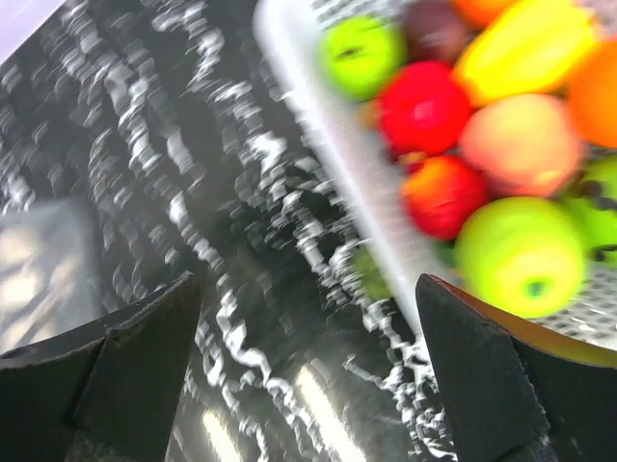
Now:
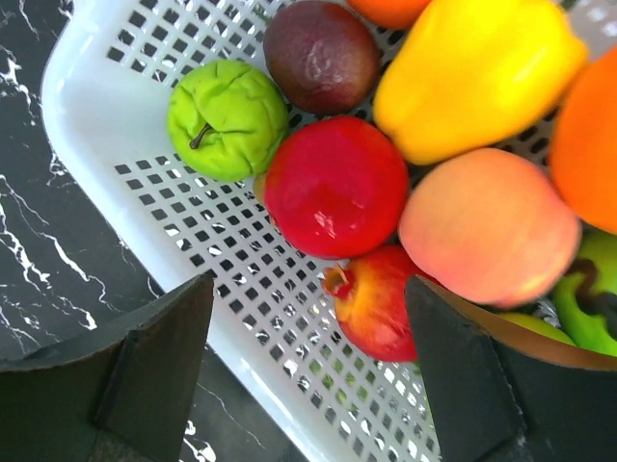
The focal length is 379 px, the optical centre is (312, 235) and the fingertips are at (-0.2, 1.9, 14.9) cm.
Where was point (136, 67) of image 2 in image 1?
[313, 6]
